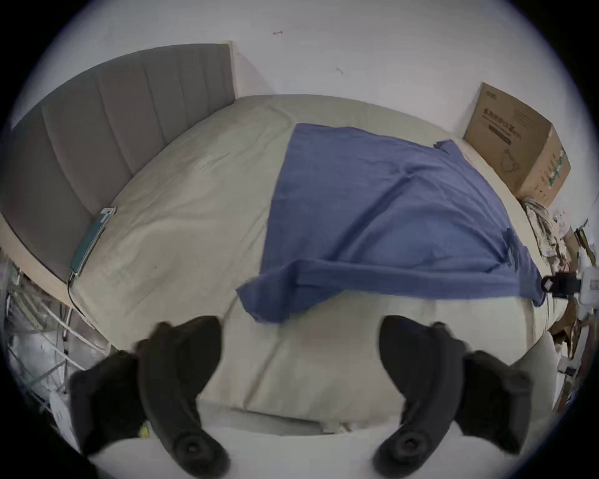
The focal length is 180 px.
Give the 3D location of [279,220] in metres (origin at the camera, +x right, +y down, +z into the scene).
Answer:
(-0.025, -0.025, 0.218)

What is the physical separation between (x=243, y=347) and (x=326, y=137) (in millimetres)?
437

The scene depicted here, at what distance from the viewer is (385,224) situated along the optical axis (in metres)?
0.21

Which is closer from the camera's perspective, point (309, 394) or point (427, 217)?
point (309, 394)

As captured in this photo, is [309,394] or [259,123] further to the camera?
[259,123]

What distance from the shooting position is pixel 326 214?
22.6cm

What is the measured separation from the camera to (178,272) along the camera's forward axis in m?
0.17

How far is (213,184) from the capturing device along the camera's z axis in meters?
0.27

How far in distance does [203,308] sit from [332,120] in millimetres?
580

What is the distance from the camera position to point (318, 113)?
19.94 inches

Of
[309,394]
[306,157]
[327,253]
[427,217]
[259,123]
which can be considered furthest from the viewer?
[259,123]

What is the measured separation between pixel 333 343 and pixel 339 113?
0.68 metres

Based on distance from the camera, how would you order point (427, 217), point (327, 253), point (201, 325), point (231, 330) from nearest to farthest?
point (201, 325) → point (231, 330) → point (327, 253) → point (427, 217)

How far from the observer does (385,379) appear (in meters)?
0.12

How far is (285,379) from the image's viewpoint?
118 mm

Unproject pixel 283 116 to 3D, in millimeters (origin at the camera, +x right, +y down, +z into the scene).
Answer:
(-51, -399, 480)

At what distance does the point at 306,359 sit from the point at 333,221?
15.7 cm

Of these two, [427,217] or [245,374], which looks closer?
[245,374]

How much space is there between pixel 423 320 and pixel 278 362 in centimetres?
15.5

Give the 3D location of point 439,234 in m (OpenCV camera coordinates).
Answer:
(0.202, -0.008, 0.205)

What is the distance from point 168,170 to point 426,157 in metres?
0.63

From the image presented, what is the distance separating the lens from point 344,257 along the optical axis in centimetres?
18.4

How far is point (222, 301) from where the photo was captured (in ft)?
0.51
